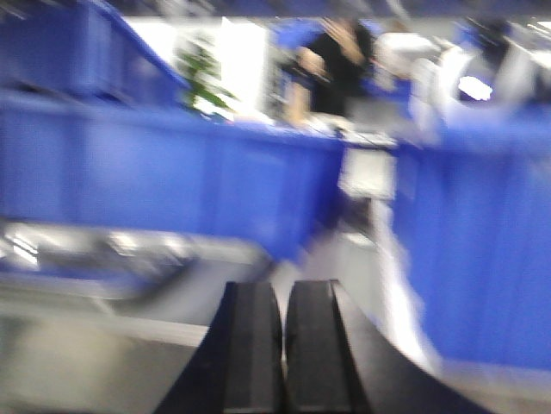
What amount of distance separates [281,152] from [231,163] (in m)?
0.064

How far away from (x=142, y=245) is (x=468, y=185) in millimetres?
380

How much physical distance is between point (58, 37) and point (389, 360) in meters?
0.891

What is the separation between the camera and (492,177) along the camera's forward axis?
265mm

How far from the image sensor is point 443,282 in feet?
0.962

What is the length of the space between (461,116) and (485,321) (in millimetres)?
136

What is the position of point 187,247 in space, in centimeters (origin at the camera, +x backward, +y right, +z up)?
(-52.0, -10.5, -6.4)

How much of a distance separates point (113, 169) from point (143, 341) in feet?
1.022

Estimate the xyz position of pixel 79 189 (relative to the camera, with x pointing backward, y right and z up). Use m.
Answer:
(-0.569, -0.256, 0.006)

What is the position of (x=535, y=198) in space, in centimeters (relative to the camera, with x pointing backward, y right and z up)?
(-25.9, 15.6, -0.3)

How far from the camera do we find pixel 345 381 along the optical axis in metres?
0.079

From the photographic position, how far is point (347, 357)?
8.4 centimetres

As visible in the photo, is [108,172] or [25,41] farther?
[25,41]

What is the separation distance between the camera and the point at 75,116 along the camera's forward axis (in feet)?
1.803

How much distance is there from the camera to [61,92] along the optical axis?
814 mm

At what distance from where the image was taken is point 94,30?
82.0 cm

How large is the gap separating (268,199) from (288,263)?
8.2cm

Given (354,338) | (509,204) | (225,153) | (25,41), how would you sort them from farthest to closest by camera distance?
(25,41), (225,153), (509,204), (354,338)

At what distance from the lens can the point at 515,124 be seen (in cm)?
26.3

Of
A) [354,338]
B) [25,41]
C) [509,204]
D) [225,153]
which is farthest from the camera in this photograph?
[25,41]

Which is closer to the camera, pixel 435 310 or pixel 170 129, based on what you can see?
pixel 435 310

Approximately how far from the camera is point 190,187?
1.778 ft
